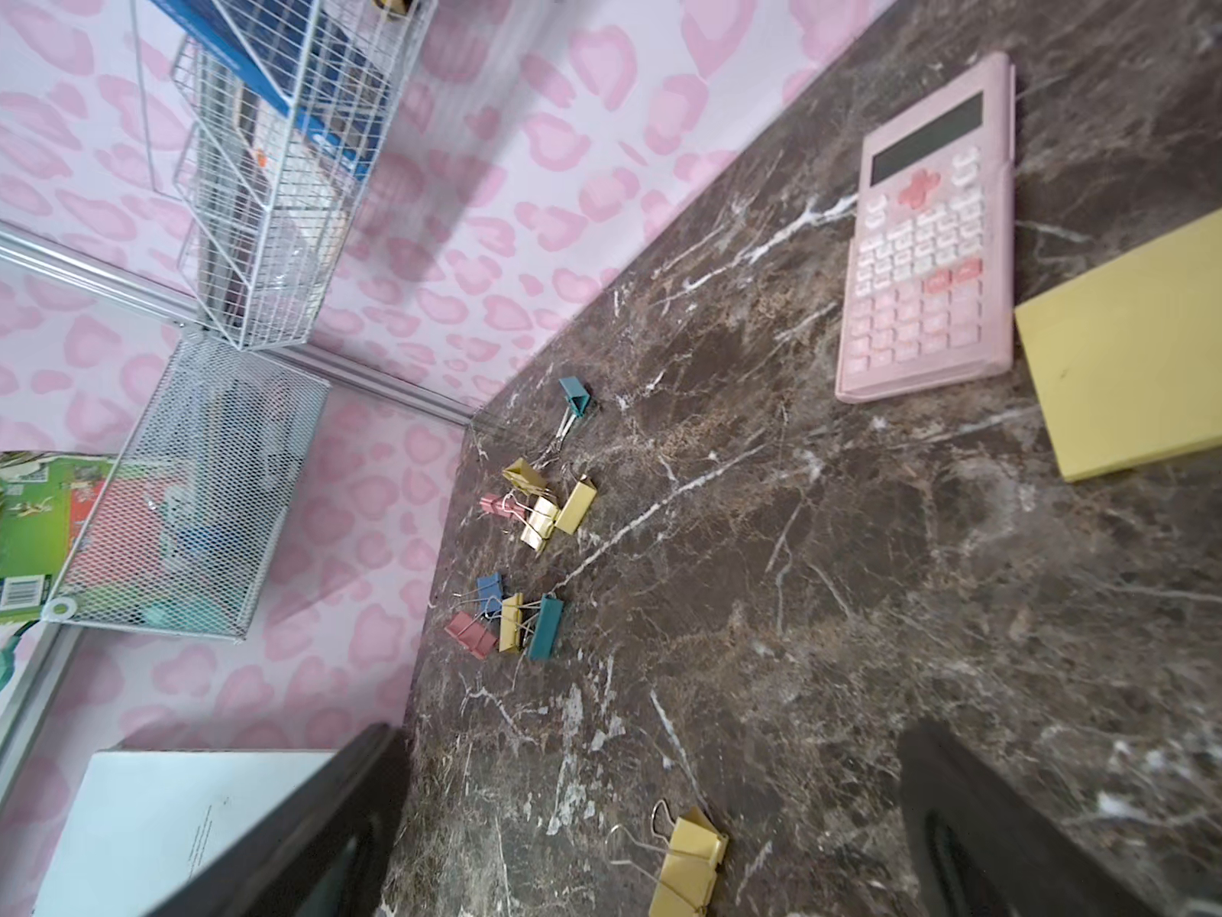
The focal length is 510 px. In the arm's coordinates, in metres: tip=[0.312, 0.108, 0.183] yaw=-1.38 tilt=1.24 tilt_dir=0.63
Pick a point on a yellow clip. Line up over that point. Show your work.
Yellow clip: at (580, 498)
Where the gripper would land: (1018, 783)
Error right in the picture ≈ -0.290 m
Error up in the picture ≈ 0.224 m
Picture right, in the arm's axes = (cos(yaw), sin(yaw)) = (cos(-1.38), sin(-1.38)) = (0.190, -0.982)
Picture up, in the arm's axes = (-sin(yaw), cos(yaw)) = (0.982, 0.190)
Move = error right × picture right + error up × picture up = -0.290 × (0.190, -0.982) + 0.224 × (0.982, 0.190) = (0.165, 0.327) m
Target = tip + move = (0.312, 0.108) + (0.165, 0.327) = (0.477, 0.435) m
Distance to move = √(0.165² + 0.327²) = 0.366 m
Lined up before moving (within 0.02 m)? 0.366 ≥ 0.02, so no
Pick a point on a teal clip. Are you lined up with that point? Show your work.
Teal clip: at (550, 616)
Where the gripper would land: (1018, 783)
Error right in the picture ≈ -0.339 m
Error up in the picture ≈ 0.132 m
Picture right, in the arm's axes = (cos(yaw), sin(yaw)) = (cos(-1.38), sin(-1.38)) = (0.190, -0.982)
Picture up, in the arm's axes = (-sin(yaw), cos(yaw)) = (0.982, 0.190)
Move = error right × picture right + error up × picture up = -0.339 × (0.190, -0.982) + 0.132 × (0.982, 0.190) = (0.065, 0.358) m
Target = tip + move = (0.312, 0.108) + (0.065, 0.358) = (0.377, 0.466) m
Distance to move = √(0.065² + 0.358²) = 0.364 m
Lined up (within 0.02 m)? 0.364 ≥ 0.02, so no
